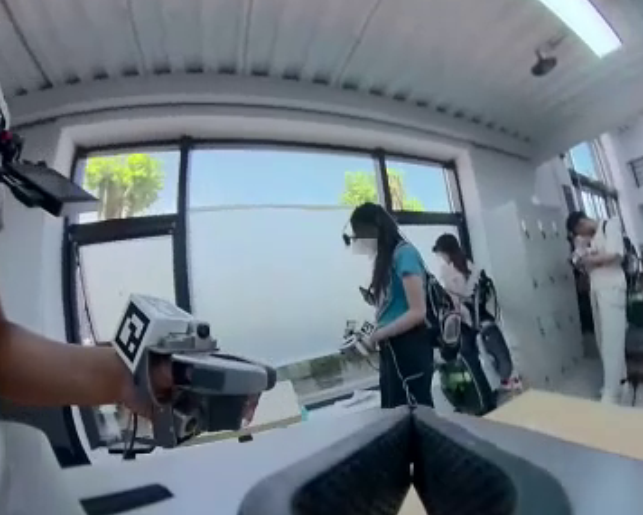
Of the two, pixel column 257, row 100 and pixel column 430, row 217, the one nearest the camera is pixel column 257, row 100.
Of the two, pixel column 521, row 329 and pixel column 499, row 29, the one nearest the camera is pixel column 499, row 29.
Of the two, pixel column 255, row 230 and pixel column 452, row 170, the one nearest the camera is pixel column 255, row 230.
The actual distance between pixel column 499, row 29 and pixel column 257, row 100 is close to 180 cm.
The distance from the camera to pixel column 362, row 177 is 252 cm.
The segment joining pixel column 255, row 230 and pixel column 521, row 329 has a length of 248 cm.
